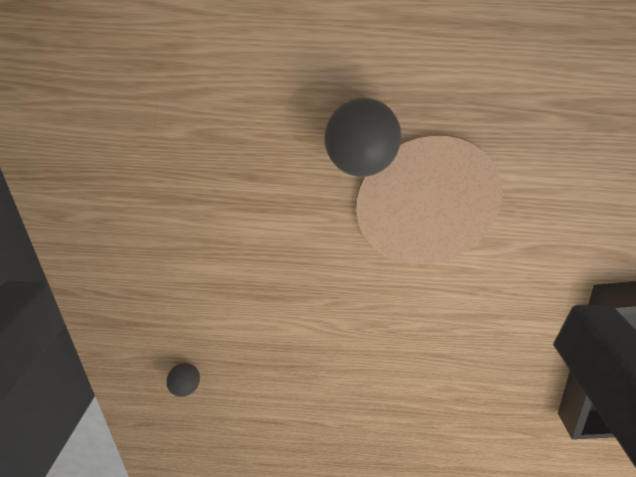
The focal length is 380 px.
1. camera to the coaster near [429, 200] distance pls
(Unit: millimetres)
roughly 232 millimetres
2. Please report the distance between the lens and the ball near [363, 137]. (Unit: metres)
roughly 0.179 metres
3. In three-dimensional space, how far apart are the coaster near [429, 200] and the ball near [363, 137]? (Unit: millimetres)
roughly 75 millimetres
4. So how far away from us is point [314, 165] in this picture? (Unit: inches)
roughly 9.0 inches
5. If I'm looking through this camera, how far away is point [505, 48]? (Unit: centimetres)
roughly 19.1 centimetres
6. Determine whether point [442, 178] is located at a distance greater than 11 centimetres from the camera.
yes
